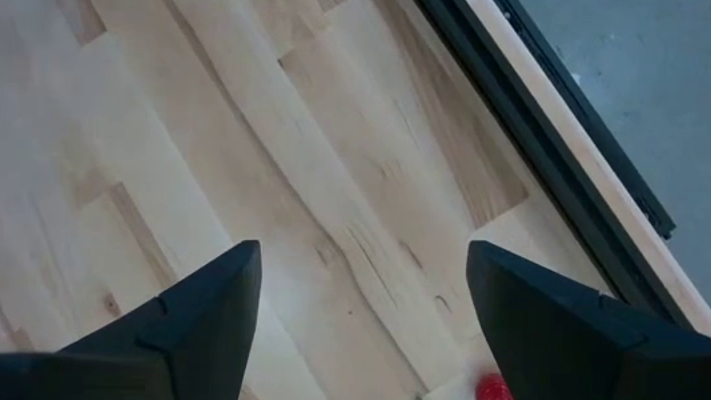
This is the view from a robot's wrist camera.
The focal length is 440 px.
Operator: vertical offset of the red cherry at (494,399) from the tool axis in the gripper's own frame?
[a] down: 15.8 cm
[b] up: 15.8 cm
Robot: a
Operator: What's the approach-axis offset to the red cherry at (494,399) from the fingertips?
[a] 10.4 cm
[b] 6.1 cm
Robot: a
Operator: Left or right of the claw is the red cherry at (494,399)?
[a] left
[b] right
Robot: b
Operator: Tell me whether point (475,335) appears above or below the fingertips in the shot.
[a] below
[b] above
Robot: a
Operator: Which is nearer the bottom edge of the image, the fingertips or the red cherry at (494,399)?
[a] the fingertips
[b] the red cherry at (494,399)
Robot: b
